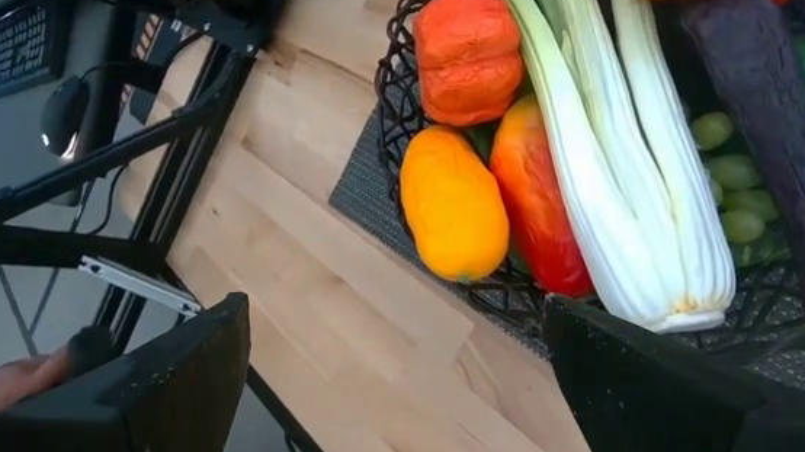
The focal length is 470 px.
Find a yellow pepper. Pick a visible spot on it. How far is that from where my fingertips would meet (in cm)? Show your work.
Where the fingertips would meet: at (407, 312), depth ≈ 10.9 cm
Yellow pepper: at (455, 204), depth ≈ 25.7 cm
Ahead = object depth − fingertip depth = 25.7 − 10.9 = 14.8 cm
Right of the fingertips ≈ 4.1 cm
Down from the fingertips ≈ -3.3 cm
Total distance = √(ahead² + right² + down²) = √(14.8² + 4.1² + (-3.3)²) = 15.7 cm
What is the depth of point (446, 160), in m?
0.27
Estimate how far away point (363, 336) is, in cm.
44.7
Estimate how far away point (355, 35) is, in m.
0.50
